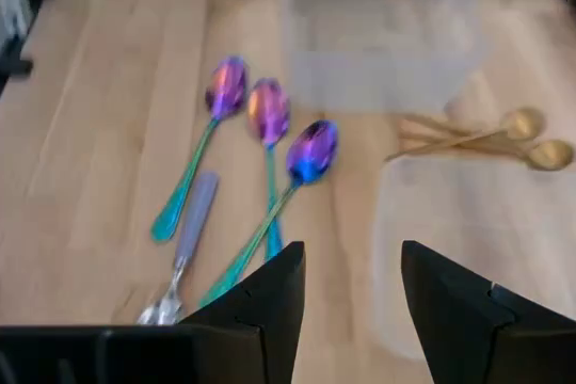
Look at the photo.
what sideways move puts the gripper in line with the grey-blue handle at [191, 235] in centimeters?

12.5 cm to the left

What's the distance from my viewpoint to the grey-blue handle at [191, 235] in centimeters?

29.4 cm

